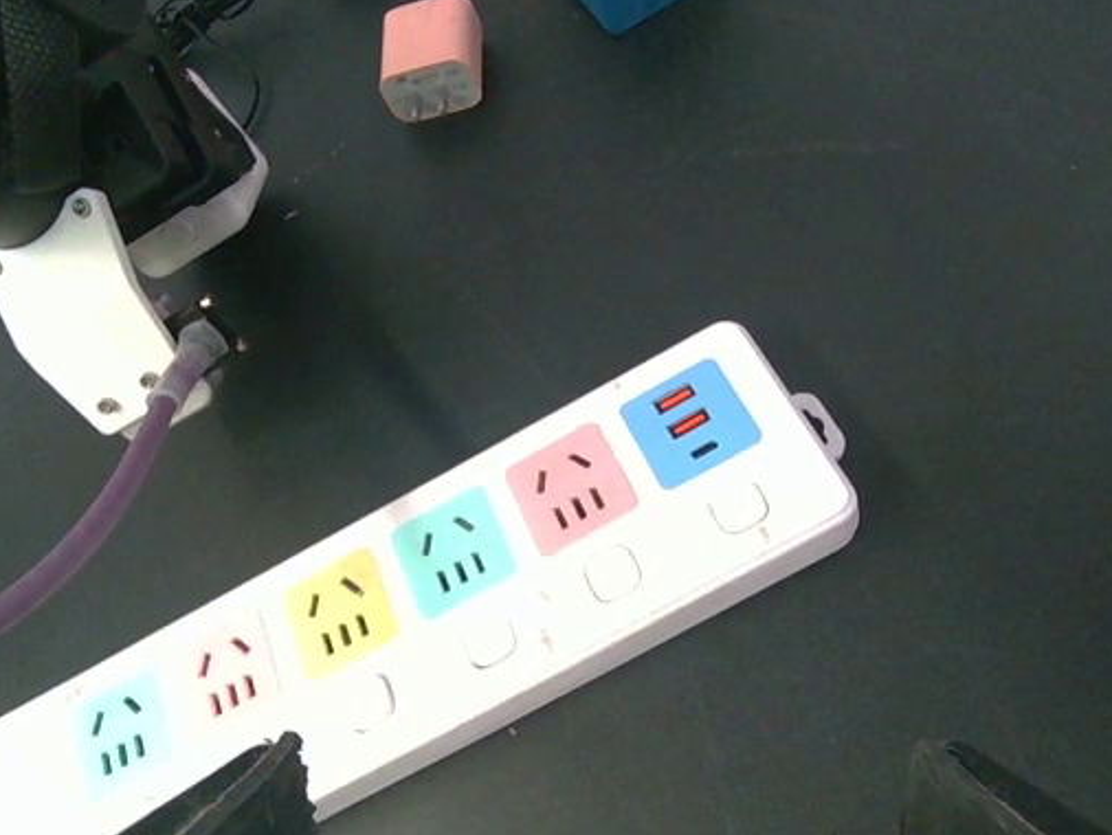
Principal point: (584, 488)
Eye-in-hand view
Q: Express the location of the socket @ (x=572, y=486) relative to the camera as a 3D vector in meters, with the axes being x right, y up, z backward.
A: -0.004, 0.001, -0.267
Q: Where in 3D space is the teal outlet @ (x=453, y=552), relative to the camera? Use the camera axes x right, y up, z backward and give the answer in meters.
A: -0.041, -0.020, -0.270
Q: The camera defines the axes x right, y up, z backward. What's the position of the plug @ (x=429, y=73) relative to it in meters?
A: -0.066, 0.177, -0.364
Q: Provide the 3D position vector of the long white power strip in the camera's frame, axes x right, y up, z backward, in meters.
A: 0.030, 0.001, -0.257
